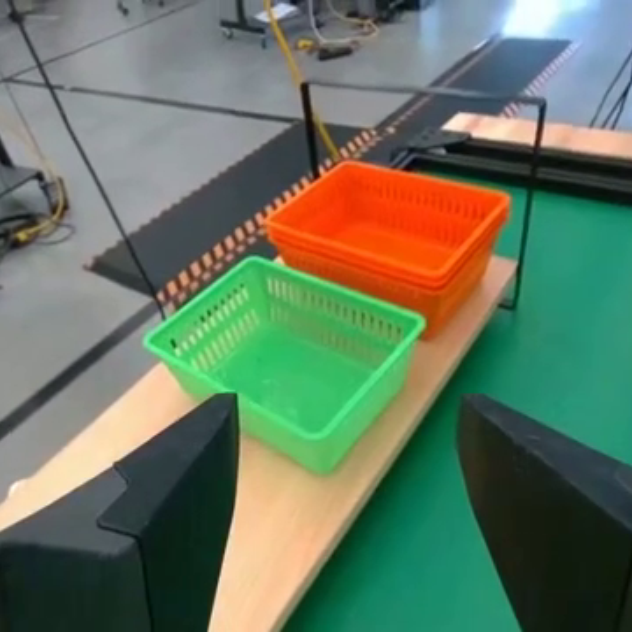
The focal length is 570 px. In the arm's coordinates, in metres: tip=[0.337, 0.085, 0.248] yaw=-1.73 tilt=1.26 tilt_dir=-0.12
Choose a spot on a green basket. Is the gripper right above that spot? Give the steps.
Green basket: pixel (292, 359)
Spot straight below the gripper: below the picture
Gap right in the picture ≈ -0.038 m
Gap up in the picture ≈ 0.242 m
Picture right, in the arm's axes = (cos(yaw), sin(yaw)) = (cos(-1.73), sin(-1.73)) = (-0.159, -0.987)
Picture up, in the arm's axes = (-sin(yaw), cos(yaw)) = (0.987, -0.159)
Move = gap right × picture right + gap up × picture up = -0.038 × (-0.159, -0.987) + 0.242 × (0.987, -0.159) = (0.245, -0.001) m
Target = tip + move = (0.337, 0.085) + (0.245, -0.001) = (0.582, 0.084) m
Length of the move = √(0.245² + (-0.001)²) = 0.245 m
Lined up (within 0.02 m)? 0.245 ≥ 0.02, so no
